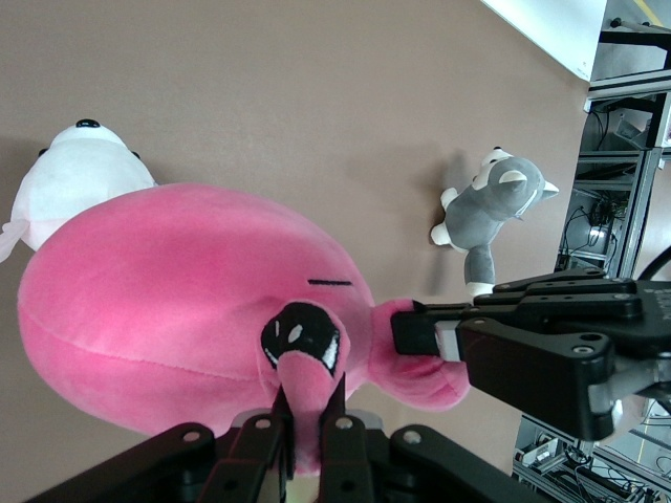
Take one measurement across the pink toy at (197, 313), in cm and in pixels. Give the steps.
Actual size: about 20.0 cm
Endpoints: (26, 270), (466, 382)
Size in pixels = sqrt((466 - 26)^2 + (382 - 270)^2) = 454 px
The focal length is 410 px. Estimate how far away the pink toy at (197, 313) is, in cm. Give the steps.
Distance from the camera = focal length * actual size / size in pixels = 410 * 20.0 / 454 = 18.1 cm
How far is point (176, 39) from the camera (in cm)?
45.6
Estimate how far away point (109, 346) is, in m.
0.16
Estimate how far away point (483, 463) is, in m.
0.10
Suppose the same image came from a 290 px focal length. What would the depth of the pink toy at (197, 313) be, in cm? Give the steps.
Distance from the camera = focal length * actual size / size in pixels = 290 * 20.0 / 454 = 12.8 cm
